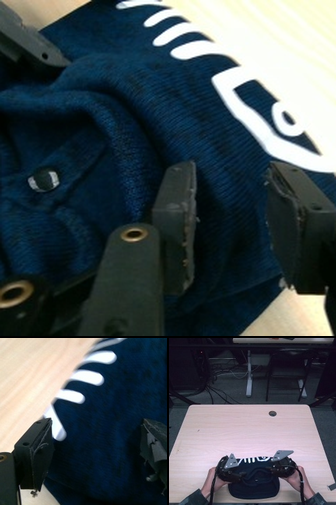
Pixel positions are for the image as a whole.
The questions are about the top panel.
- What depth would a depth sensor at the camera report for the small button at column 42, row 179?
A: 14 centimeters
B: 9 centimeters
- A
